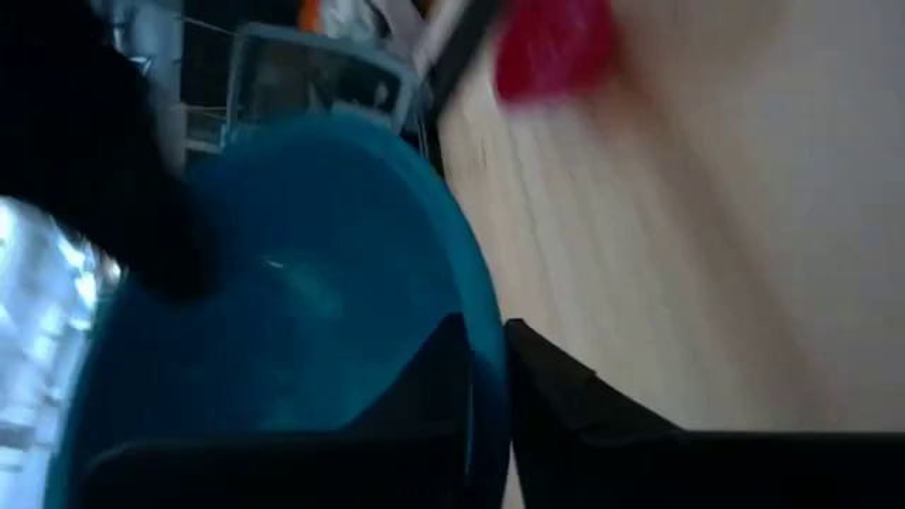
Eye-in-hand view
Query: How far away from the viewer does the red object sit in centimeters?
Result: 35.7
